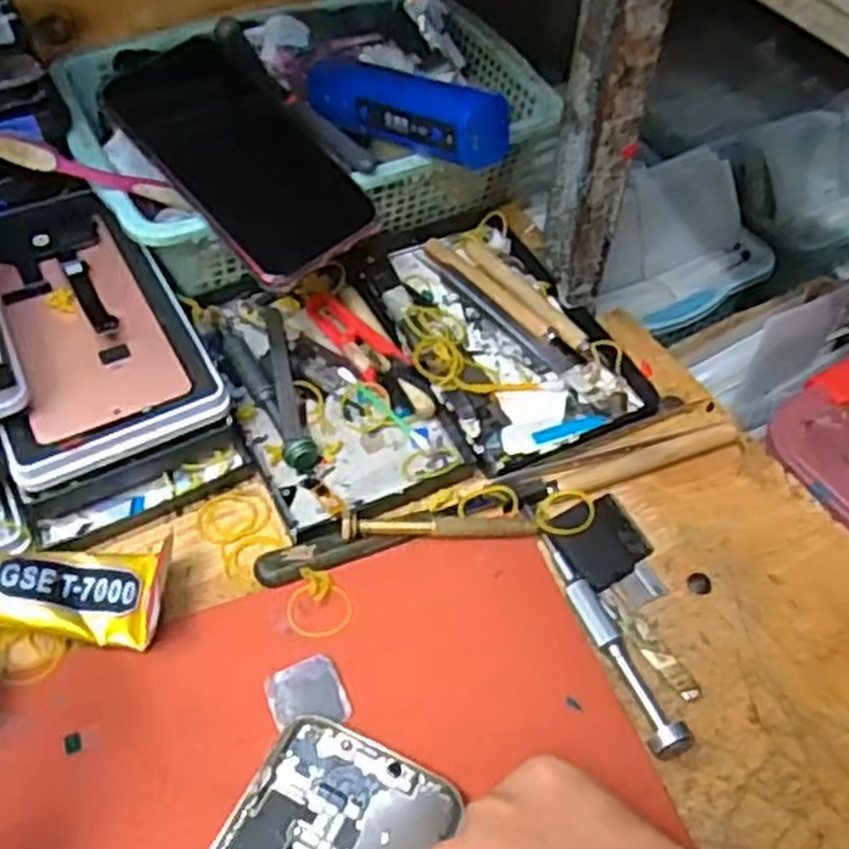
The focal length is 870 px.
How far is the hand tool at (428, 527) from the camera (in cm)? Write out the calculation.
Opposite edges: (341, 525), (537, 525)
True size across the view ≈ 9.1 cm
Size in pixels = 537 - 341 = 196 px
Depth = focal length × true size / size in pixels = 870 × 9.1 / 196 = 40.4 cm
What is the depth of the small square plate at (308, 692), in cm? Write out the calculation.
Opposite edges: (269, 710), (343, 684)
True size across the view ≈ 3.2 cm
Size in pixels = √((343 - 269)² + (710 - 684)²) = 78 px
Depth = focal length × true size / size in pixels = 870 × 3.2 / 78 = 35.7 cm
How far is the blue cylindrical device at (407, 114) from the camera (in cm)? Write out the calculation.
Opposite edges: (305, 83), (509, 139)
True size across the view ≈ 11.5 cm
Size in pixels = √((509 - 305)² + (139 - 83)²) = 212 px
Depth = focal length × true size / size in pixels = 870 × 11.5 / 212 = 47.2 cm
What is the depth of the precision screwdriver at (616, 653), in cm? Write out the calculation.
Opposite edges: (543, 545), (681, 752)
True size across the view ≈ 10.7 cm
Size in pixels = √((681 - 543)² + (752 - 545)²) = 249 px
Depth = focal length × true size / size in pixels = 870 × 10.7 / 249 = 37.4 cm
